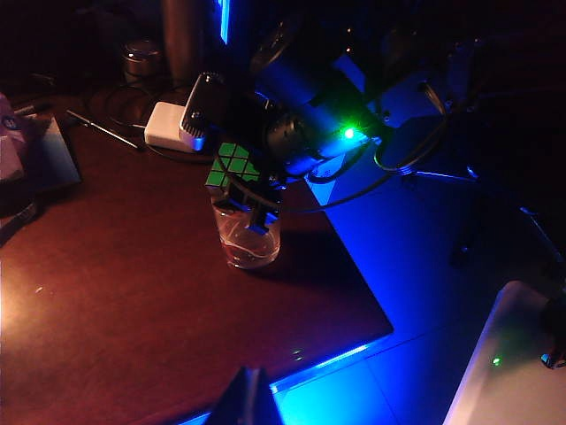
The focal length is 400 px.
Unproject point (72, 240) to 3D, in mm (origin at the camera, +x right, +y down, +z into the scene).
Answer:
(-275, 34, 508)

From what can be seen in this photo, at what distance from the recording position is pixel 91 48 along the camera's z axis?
27.68 inches

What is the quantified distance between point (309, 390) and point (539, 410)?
810mm

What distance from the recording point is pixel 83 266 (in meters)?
0.488

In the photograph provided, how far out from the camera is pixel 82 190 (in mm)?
557

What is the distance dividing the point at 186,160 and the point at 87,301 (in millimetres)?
251

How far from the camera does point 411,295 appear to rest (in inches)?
58.34

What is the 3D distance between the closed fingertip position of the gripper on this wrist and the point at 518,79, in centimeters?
27.5

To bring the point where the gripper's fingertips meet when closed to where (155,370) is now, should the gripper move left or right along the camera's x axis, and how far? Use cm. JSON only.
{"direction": "left", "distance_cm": 13.5}

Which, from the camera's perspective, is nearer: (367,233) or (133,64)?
(133,64)

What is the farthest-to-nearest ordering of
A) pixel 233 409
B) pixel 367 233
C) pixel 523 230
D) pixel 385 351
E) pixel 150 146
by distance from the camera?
pixel 523 230, pixel 367 233, pixel 385 351, pixel 150 146, pixel 233 409

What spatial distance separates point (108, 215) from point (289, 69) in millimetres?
370

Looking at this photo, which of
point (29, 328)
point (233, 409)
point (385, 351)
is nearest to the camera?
point (233, 409)

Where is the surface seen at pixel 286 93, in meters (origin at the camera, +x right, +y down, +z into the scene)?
(-0.003, -0.089, 0.296)

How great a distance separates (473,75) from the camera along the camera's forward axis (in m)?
0.272

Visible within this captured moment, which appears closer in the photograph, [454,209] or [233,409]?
[233,409]

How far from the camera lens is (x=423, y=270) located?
5.133 ft

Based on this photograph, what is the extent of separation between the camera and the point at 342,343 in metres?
0.479

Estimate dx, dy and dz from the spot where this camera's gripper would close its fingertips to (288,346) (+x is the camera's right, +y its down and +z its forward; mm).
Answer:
(7, 116, 372)

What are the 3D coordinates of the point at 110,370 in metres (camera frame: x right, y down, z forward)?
(-0.188, 0.164, 0.423)

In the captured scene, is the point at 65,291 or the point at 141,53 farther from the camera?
the point at 141,53

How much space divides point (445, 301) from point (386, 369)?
14.94 inches

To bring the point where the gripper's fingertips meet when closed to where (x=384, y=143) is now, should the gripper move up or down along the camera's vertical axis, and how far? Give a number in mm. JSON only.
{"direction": "up", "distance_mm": 93}

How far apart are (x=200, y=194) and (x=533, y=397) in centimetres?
51.1

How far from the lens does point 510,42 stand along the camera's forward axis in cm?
28.1

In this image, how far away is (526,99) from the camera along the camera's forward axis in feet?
0.929

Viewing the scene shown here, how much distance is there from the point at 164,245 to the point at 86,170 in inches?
6.91
